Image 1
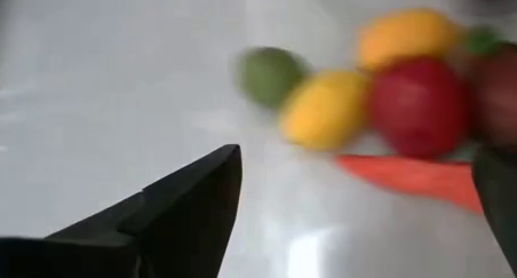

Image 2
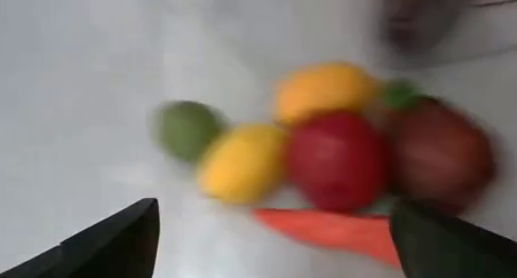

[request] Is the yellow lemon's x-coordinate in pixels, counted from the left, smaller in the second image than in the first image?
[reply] yes
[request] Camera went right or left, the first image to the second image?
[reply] right
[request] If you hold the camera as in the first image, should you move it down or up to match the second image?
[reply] up
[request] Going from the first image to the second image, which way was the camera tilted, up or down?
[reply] up
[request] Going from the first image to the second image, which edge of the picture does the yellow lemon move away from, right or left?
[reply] right
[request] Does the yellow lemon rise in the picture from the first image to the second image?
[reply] no
